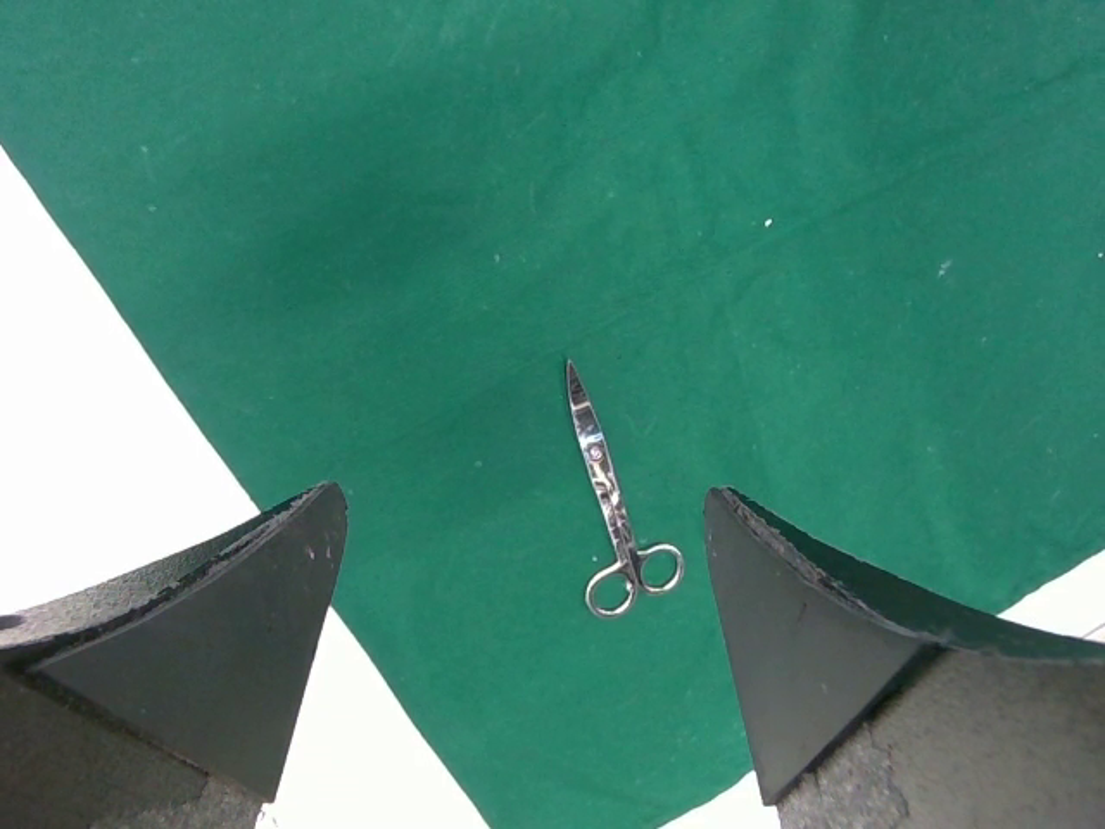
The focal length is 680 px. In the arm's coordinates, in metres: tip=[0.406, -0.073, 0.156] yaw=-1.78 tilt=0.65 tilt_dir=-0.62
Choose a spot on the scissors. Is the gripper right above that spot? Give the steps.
Scissors: at (627, 569)
Spot straight below the gripper: (442, 369)
Offset right in the image: about 0.087 m
Offset up in the image: about -0.106 m
Image right, in the arm's axes = (cos(yaw), sin(yaw)) = (cos(-1.78), sin(-1.78)) = (-0.208, -0.978)
Image up, in the arm's axes = (-sin(yaw), cos(yaw)) = (0.978, -0.208)
Move = offset right * image right + offset up * image up = 0.087 * (-0.208, -0.978) + (-0.106) * (0.978, -0.208) = (-0.122, -0.063) m
Target = tip + move = (0.406, -0.073) + (-0.122, -0.063) = (0.284, -0.136) m
Length of the move = sqrt((-0.122)^2 + (-0.063)^2) = 0.137 m
Lined up (within 0.02 m)? 0.137 >= 0.02, so no
